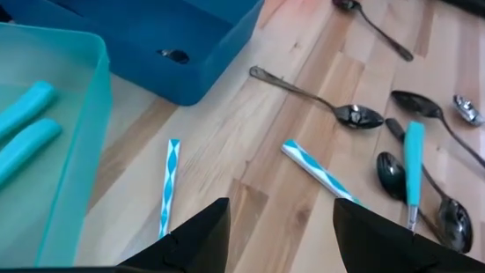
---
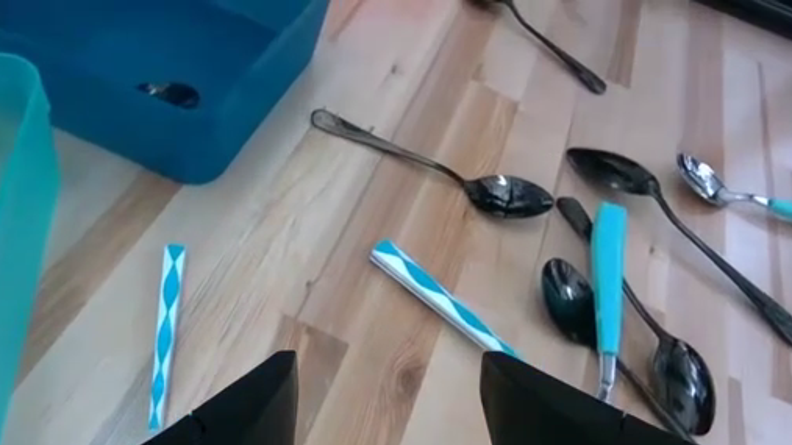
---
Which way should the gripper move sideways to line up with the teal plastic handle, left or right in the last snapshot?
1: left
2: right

2

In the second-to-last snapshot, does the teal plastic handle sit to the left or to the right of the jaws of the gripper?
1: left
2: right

1

